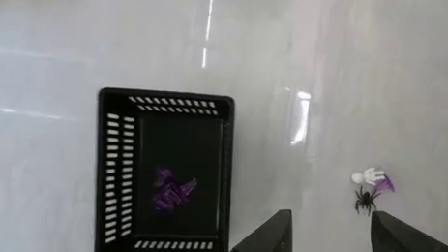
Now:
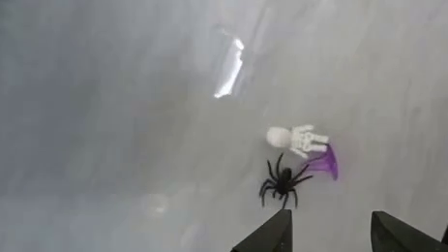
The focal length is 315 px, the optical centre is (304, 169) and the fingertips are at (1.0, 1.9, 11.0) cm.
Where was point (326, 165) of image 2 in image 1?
[387, 185]
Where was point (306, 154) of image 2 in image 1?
[374, 182]
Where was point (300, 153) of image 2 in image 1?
[371, 183]
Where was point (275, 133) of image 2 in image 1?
[356, 176]
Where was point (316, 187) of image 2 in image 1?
[384, 199]
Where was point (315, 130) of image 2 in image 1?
[376, 169]
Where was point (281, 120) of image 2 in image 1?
[356, 168]
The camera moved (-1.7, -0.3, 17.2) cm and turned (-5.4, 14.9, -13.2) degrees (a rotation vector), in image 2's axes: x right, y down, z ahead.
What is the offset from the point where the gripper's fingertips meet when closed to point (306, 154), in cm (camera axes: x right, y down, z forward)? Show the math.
Match in image 1: (374, 182)
Lens distortion: small
Corrected for the turn = (374, 182) rotated by (5.4, -14.9, 13.2) degrees = (290, 158)
Disparity in x = 290 - 306 = -16 px
Pixels from centre = 290 - 304 = -14 px
Depth = (focal length × move right - pixels from centre × move ahead) / disparity = (315 × (-1.7) - (-14) × 17.2) / (-16) = (-535.5 - (-240.8)) / (-16) = -294.7 / (-16) = 18.4 cm
Right of the camera = (x - centre x) × depth / focal length = (306 - 304) × 18.4 / 315 = 0.1 cm
Down from the camera = (y - centre y) × depth / focal length = (154 - 169) × 18.4 / 315 = -0.9 cm
From the fingertips = (right, down, depth) - fingertips = (0.1, -0.9, 18.4) - (1.0, 1.9, 11.0) = (-0.9, -2.8, 7.4) cm
Would closing now pinch that exact spot? no
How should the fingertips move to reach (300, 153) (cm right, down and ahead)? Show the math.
Match in image 1: (371, 183)
Lens distortion: small
Corrected for the turn = (371, 183) rotated by (5.4, -14.9, 13.2) degrees = (287, 159)
Disparity in x = 287 - 300 = -13 px
Pixels from centre = 287 - 304 = -17 px
Depth = (focal length × move right - pixels from centre × move ahead) / disparity = (315 × (-1.7) - (-17) × 17.2) / (-13) = (-535.5 - (-292.4)) / (-13) = -243.1 / (-13) = 18.7 cm
Right of the camera = (x - centre x) × depth / focal length = (300 - 304) × 18.7 / 315 = -0.2 cm
Down from the camera = (y - centre y) × depth / focal length = (153 - 169) × 18.7 / 315 = -0.9 cm
From the fingertips = (right, down, depth) - fingertips = (-0.2, -0.9, 18.7) - (1.0, 1.9, 11.0) = (-1.2, -2.8, 7.7) cm
Would closing now pinch that exact spot? no
